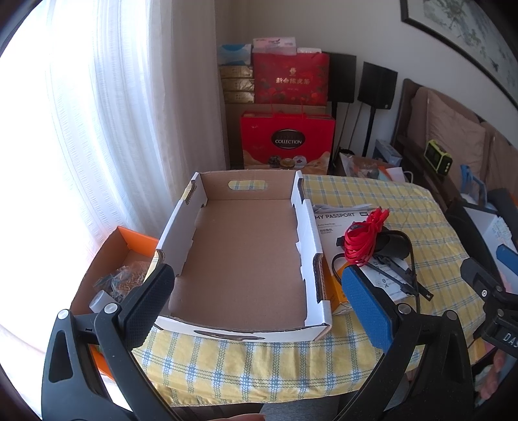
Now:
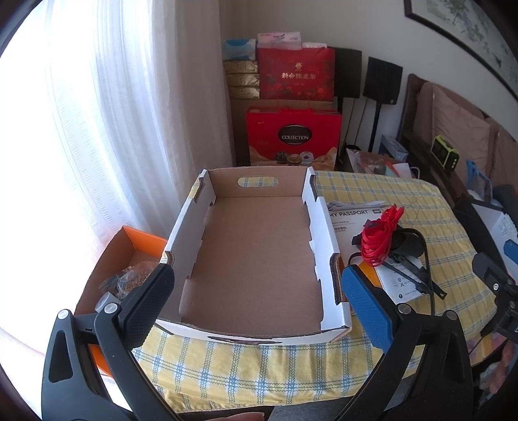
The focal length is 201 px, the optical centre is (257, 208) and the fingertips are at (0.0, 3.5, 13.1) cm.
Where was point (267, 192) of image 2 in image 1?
[257, 195]
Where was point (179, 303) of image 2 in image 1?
[169, 300]
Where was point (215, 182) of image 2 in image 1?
[206, 185]
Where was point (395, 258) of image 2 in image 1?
[380, 260]
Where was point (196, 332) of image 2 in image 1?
[183, 325]
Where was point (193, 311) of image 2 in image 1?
[182, 307]
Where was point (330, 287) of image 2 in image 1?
[313, 286]
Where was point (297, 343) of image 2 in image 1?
[281, 340]
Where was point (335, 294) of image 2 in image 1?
[317, 293]
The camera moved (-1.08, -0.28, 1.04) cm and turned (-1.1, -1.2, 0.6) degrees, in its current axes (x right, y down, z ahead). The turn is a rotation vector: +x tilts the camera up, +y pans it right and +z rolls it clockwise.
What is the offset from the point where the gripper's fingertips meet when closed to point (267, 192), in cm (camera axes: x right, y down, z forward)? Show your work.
Same point in image 1: (257, 195)
Lens distortion: small
Corrected for the turn = (257, 195) rotated by (1.1, 1.2, -0.6) degrees = (261, 191)
Parallax in x = 261 - 267 = -6 px, too small to triangulate
Estimated depth: about 35.0 cm
Right of the camera = (x - centre x) * depth / focal length = (267 - 257) * 35.0 / 201 = 1.7 cm
Down from the camera = (y - centre y) * depth / focal length = (192 - 208) * 35.0 / 201 = -2.8 cm
From the fingertips = (right, down, depth) - fingertips = (1.7, -2.8, 35.0) - (0.0, 3.5, 13.1) = (1.7, -6.3, 21.9) cm
Would closing now pinch that exact spot? no
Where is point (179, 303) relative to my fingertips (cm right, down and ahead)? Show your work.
Same point in image 1: (169, 300)
Lens distortion: too large to triangulate
Estimated depth: about 20.3 cm
Right of the camera: about -9.1 cm
Down from the camera: about 11.1 cm
From the fingertips = (right, down, depth) - fingertips = (-9.1, 11.1, 20.3) - (0.0, 3.5, 13.1) = (-9.1, 7.6, 7.2) cm
Would closing now pinch that exact spot? no
